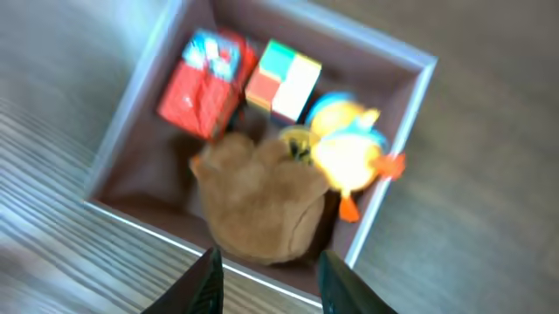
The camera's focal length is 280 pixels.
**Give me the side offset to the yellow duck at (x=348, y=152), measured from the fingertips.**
0.052 meters to the right.

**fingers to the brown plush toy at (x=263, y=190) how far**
Close to 0.114 meters.

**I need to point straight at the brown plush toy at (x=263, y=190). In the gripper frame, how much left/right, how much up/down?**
Move the gripper 0.011 meters to the left and 0.038 meters down.

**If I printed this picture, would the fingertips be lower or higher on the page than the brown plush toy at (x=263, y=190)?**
In the picture, the fingertips appear lower than the brown plush toy at (x=263, y=190).

